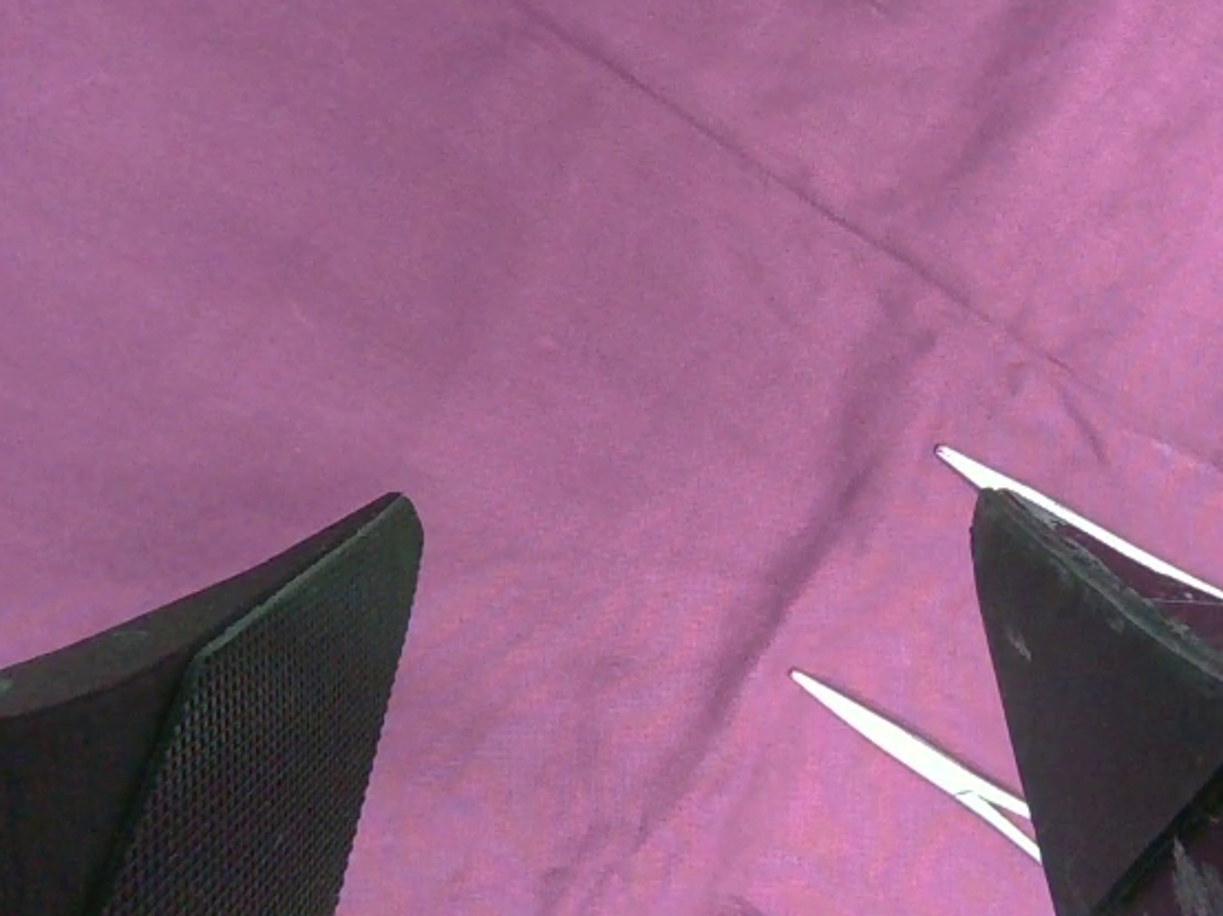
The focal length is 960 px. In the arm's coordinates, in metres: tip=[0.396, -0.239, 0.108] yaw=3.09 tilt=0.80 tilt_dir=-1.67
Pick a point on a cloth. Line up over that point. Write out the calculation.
Cloth: pixel (572, 197)
Spot straight below the gripper: (678, 446)
Offset right in the picture: about -0.025 m
Offset up in the picture: about 0.060 m
Picture right, in the arm's axes = (cos(yaw), sin(yaw)) = (cos(3.09), sin(3.09)) = (-0.999, 0.052)
Picture up, in the arm's axes = (-sin(yaw), cos(yaw)) = (-0.052, -0.999)
Move = offset right * picture right + offset up * picture up = -0.025 * (-0.999, 0.052) + 0.060 * (-0.052, -0.999) = (0.022, -0.061) m
New position = tip + move = (0.396, -0.239) + (0.022, -0.061) = (0.418, -0.300) m
Distance to move = sqrt(0.022^2 + (-0.061)^2) = 0.065 m
Already lined up (within 0.02 m)? 0.065 >= 0.02, so no
